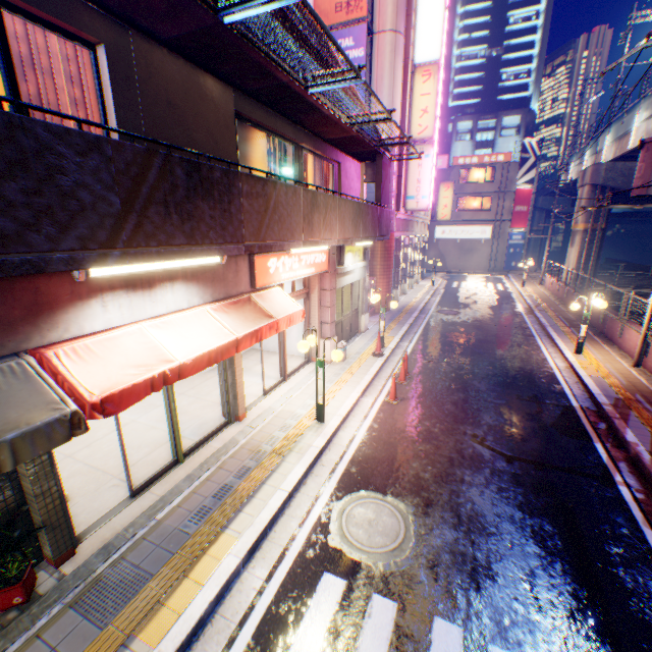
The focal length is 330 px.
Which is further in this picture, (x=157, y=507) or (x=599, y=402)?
(x=599, y=402)

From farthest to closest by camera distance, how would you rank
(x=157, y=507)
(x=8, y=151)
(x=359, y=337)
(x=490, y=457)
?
(x=359, y=337) > (x=490, y=457) > (x=157, y=507) > (x=8, y=151)

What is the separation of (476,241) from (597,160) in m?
13.8

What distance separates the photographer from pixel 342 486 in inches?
249

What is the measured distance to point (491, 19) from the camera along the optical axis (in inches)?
2124

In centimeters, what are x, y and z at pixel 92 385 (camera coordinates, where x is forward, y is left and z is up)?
(382, 274, -70)

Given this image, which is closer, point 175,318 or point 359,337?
point 175,318

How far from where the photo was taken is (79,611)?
13.3 ft

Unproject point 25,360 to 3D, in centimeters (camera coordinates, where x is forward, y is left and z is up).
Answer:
(357, 328, -37)

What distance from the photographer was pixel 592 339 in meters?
14.2

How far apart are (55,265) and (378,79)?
1799cm

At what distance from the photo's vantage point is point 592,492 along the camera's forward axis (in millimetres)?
6172

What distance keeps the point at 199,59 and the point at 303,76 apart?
5.82 ft

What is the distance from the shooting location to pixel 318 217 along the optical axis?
7.52m

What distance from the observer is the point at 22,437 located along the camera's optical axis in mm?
3064

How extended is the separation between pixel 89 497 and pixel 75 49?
690 centimetres

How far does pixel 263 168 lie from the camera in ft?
28.3

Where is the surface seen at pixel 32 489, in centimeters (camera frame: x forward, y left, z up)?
(418, 376, -209)

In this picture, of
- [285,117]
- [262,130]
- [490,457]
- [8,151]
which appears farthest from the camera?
[285,117]

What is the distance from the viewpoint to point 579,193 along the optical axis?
1029 inches

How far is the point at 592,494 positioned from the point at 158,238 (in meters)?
8.44

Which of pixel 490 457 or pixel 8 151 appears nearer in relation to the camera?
pixel 8 151

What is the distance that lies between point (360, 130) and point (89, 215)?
8135mm
